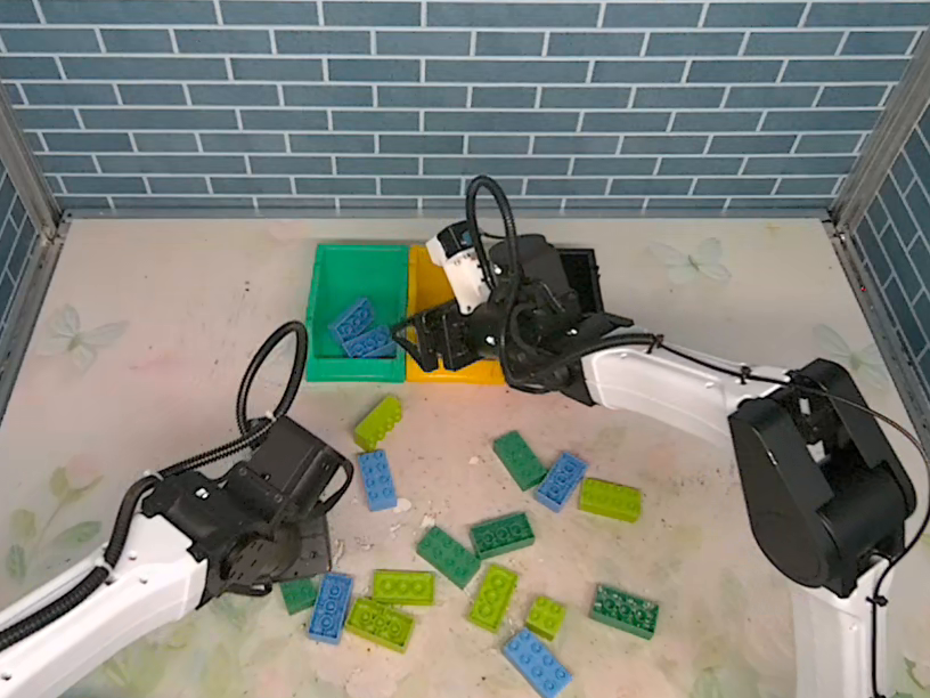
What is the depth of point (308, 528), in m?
0.755
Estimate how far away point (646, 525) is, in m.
0.933
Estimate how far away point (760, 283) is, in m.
1.177
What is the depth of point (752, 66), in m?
1.082
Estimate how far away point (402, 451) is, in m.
0.994
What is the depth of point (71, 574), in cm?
51.3
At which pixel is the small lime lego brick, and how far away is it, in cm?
(547, 617), 85.3 cm
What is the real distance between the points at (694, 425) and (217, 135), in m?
0.792
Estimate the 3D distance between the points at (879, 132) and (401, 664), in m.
0.941
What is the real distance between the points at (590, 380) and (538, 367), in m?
0.051
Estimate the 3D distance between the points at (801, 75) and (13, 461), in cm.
109.6
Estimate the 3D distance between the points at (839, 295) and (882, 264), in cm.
9.5
